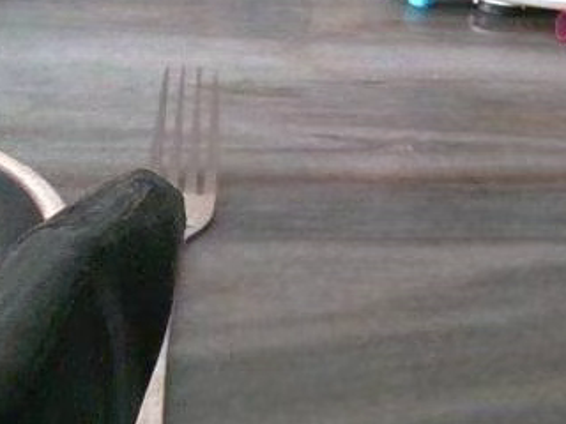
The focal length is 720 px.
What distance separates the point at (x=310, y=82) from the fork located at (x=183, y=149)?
3.4in
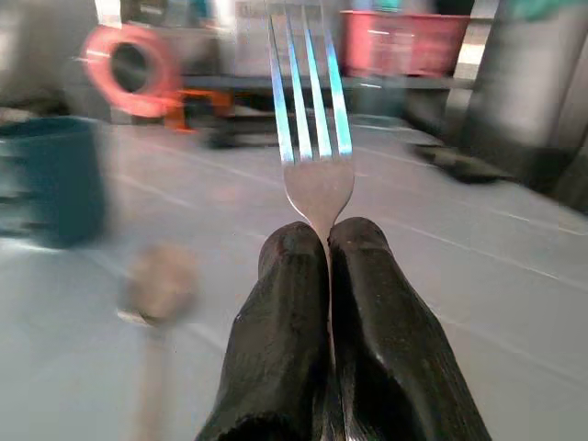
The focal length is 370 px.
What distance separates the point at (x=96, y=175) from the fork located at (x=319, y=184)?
8.8in
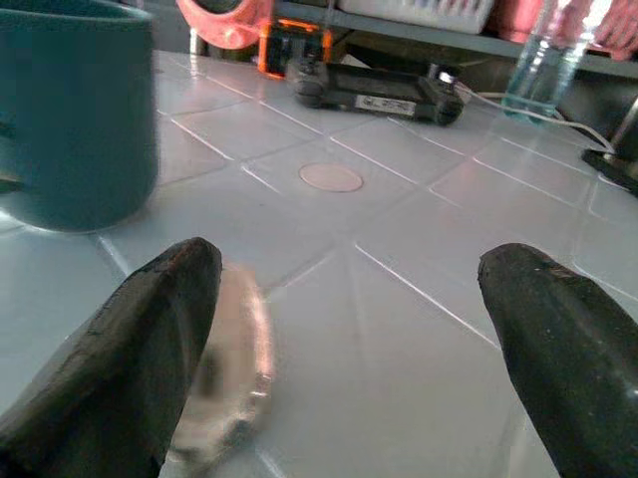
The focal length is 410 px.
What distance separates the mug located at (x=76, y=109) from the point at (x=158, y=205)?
3.0in
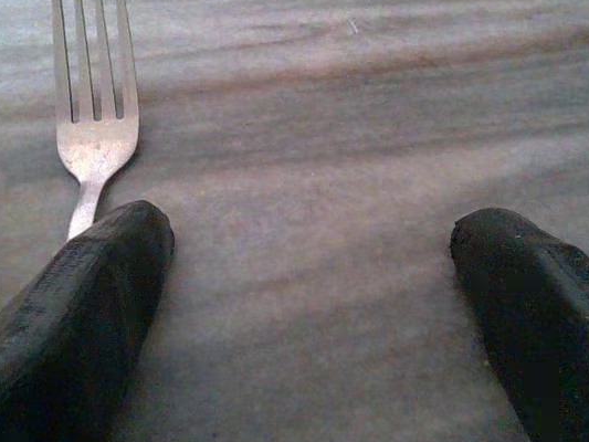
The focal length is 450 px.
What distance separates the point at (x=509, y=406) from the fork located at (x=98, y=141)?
4.3in
